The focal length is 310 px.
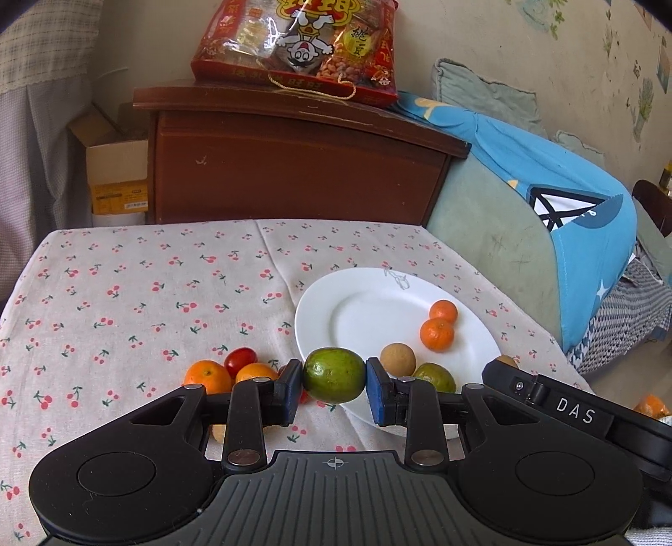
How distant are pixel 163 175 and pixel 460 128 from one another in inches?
18.28

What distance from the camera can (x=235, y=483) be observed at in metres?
0.051

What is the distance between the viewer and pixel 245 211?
0.408 m

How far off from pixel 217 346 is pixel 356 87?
51.7 cm

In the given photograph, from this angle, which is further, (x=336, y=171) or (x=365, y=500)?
(x=336, y=171)

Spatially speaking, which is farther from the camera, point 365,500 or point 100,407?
point 100,407

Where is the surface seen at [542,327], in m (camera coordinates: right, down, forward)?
(0.265, 0.046, 0.341)

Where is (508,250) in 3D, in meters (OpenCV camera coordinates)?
(0.241, -0.058, 0.392)

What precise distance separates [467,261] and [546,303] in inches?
6.09

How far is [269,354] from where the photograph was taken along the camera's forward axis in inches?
9.40

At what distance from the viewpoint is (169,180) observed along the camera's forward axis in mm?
344

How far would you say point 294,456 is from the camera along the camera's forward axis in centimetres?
6.1

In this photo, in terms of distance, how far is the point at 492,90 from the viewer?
69.4cm

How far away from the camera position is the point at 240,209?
1.323ft

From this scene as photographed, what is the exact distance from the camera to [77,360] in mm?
174

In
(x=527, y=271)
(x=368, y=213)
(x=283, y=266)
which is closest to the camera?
(x=283, y=266)

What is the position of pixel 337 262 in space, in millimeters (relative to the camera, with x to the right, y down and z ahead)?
(1, -33, 361)

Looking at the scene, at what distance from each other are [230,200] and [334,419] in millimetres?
313

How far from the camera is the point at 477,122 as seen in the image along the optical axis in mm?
422

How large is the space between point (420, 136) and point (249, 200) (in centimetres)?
26.0

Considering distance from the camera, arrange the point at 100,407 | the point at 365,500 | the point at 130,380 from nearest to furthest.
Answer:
the point at 365,500, the point at 100,407, the point at 130,380

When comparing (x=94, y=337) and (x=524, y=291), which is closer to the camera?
(x=94, y=337)

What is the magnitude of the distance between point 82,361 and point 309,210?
0.352 meters
